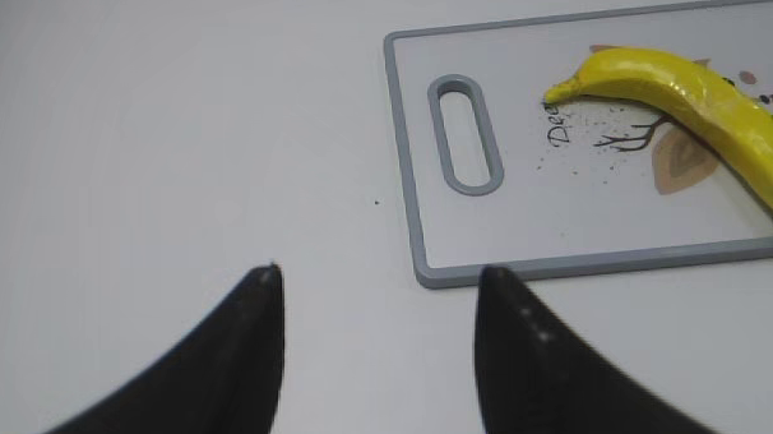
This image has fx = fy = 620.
Operator: If the gripper moves 7.4in in the direction it points, is it still short of the banana, or not?
Robot: Yep.
Operator: By how much, and which way, is the banana off to the side of the gripper? Tell me briefly.
Robot: The side-to-side move that centers the gripper on the banana is 7.6in right.
